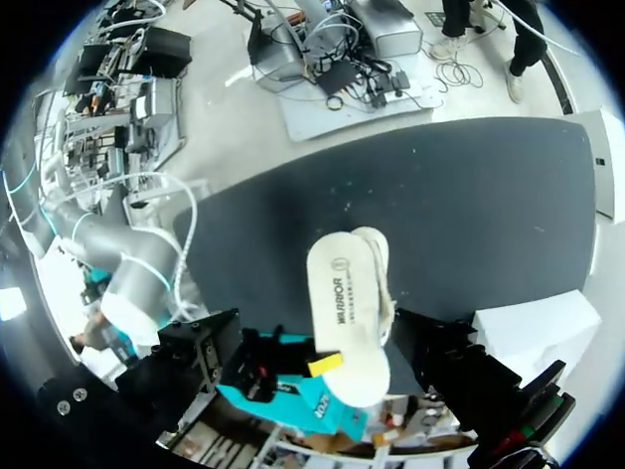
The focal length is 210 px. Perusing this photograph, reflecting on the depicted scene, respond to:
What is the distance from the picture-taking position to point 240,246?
18.95 inches

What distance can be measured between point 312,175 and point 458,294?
0.36 m

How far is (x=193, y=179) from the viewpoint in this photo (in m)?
1.47

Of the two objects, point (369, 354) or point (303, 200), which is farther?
point (303, 200)

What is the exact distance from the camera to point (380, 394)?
0.21 meters

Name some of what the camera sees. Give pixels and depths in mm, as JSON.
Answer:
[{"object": "insole", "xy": [349, 308], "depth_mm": 198}]

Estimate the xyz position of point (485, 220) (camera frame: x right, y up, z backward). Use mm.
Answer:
(298, 28, -272)

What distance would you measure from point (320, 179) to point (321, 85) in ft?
2.64

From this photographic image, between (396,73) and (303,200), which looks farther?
(396,73)

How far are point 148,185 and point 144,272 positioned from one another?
2293mm

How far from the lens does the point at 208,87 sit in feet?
3.92

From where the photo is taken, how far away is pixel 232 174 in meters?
1.31

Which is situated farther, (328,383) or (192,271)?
(192,271)

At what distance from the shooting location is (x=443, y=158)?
0.903ft

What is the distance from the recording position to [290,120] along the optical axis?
3.252 ft

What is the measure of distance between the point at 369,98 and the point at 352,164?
0.71 m

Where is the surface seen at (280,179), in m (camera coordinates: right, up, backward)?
(-0.061, 0.106, -0.393)

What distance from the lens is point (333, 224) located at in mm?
380
